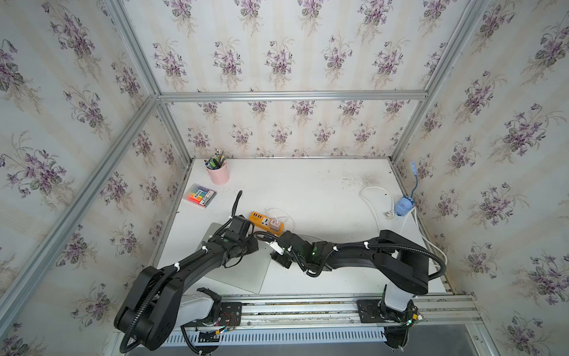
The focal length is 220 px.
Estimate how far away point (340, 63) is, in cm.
89.7
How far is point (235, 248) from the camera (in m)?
0.650
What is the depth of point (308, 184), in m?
1.104
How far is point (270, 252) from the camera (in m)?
0.882
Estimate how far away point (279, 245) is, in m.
0.666
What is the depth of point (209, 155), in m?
1.225
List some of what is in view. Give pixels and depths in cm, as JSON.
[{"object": "pink pen cup", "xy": [221, 176], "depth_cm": 106.2}, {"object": "aluminium mounting rail", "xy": [447, 308], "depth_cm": 76.7}, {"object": "pens in cup", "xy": [215, 163], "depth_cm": 102.2}]
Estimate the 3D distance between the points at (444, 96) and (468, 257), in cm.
63.8
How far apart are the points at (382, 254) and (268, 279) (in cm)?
49.4
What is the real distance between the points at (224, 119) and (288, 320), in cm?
90.5
